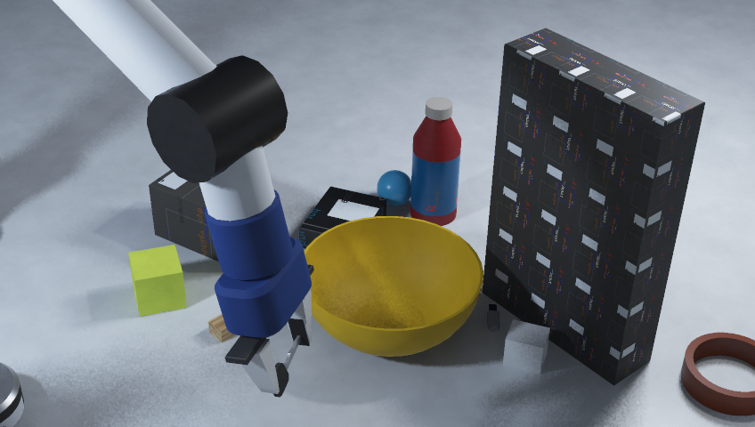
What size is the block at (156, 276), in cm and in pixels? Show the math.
Actual size ≈ 6.7 cm
Opposite edges: (152, 248), (163, 311)
Size in the image = √((163 − 152)² + (311 − 248)²) = 64 px
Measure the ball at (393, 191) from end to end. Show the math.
Actual size ≈ 4.2 cm
Opposite edges: (393, 170), (393, 205)
Size in the image = 205 − 170 = 35 px
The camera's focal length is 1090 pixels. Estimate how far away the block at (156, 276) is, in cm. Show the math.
Depth = focal length × actual size ÷ size in the image = 1090 × 6.7 ÷ 64 = 114.1 cm
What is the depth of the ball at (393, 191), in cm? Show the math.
Depth = focal length × actual size ÷ size in the image = 1090 × 4.2 ÷ 35 = 130.8 cm
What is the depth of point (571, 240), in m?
1.031
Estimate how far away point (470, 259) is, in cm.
111.9
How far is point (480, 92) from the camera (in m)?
1.539
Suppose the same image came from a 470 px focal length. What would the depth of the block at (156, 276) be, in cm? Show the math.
Depth = focal length × actual size ÷ size in the image = 470 × 6.7 ÷ 64 = 49.2 cm
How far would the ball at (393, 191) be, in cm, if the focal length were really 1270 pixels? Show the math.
Depth = focal length × actual size ÷ size in the image = 1270 × 4.2 ÷ 35 = 152.4 cm
